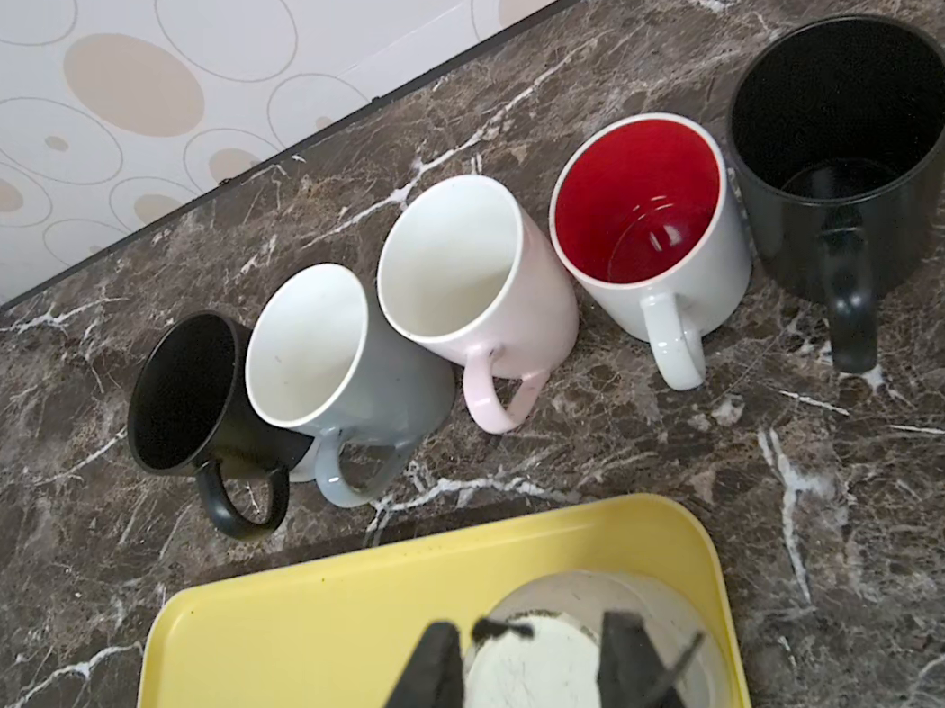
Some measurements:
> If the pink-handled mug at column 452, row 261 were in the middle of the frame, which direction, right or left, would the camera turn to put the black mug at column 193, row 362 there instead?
left
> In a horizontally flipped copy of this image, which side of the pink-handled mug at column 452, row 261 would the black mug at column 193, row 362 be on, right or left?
right
